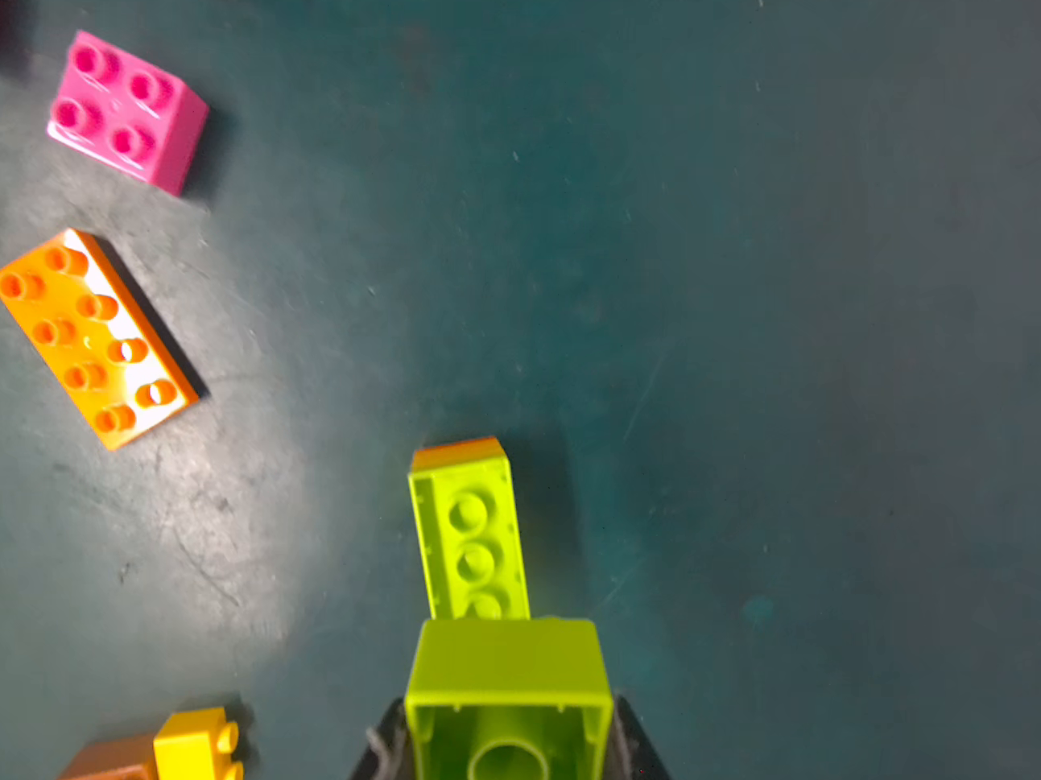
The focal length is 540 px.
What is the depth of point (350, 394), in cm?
20.9
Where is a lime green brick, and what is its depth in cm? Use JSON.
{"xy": [510, 703], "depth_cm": 8.6}
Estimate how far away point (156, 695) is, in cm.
21.3
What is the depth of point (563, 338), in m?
0.218
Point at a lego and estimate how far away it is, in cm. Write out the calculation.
Pixel: (59, 286)
Endpoints: (50, 367), (139, 308)
Span in pixels = √((139 − 50)² + (367 − 308)²) = 107 px
Real span ≈ 3.5 cm
Depth = focal length × real span ÷ span in pixels = 540 × 3.5 ÷ 107 = 17.7 cm
